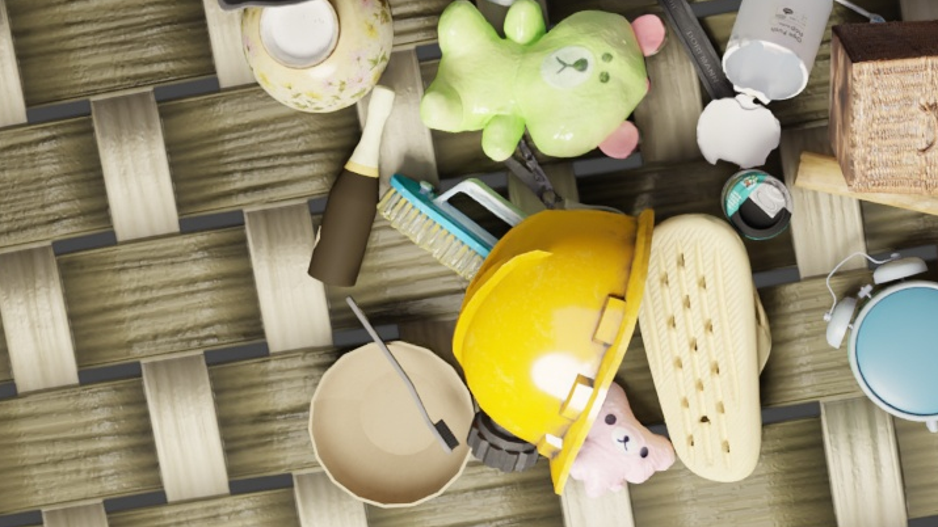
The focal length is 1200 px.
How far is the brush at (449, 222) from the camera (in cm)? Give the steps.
Edge pixels: (393, 175), (493, 248)
Physical span across the view ≈ 11.2 cm
Span in the image = sqrt((493 - 393)^2 + (248 - 175)^2) = 124 px
Distance = focal length * physical span / span in the image = 1200 * 11.2 / 124 = 108.4 cm
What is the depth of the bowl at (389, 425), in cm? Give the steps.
Edge pixels: (391, 341), (390, 508)
Physical span across the view ≈ 15.3 cm
Span in the image = sqrt((391 - 390)^2 + (508 - 341)^2) = 167 px
Distance = focal length * physical span / span in the image = 1200 * 15.3 / 167 = 109.9 cm
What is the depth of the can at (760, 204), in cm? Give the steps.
Edge pixels: (755, 168), (755, 241)
Physical span across the view ≈ 6.3 cm
Span in the image = 241 - 168 = 73 px
Distance = focal length * physical span / span in the image = 1200 * 6.3 / 73 = 103.6 cm
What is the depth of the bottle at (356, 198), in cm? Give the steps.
Edge pixels: (385, 86), (330, 286)
Physical span across the view ≈ 18.9 cm
Span in the image = sqrt((385 - 330)^2 + (286 - 86)^2) = 207 px
Distance = focal length * physical span / span in the image = 1200 * 18.9 / 207 = 109.6 cm
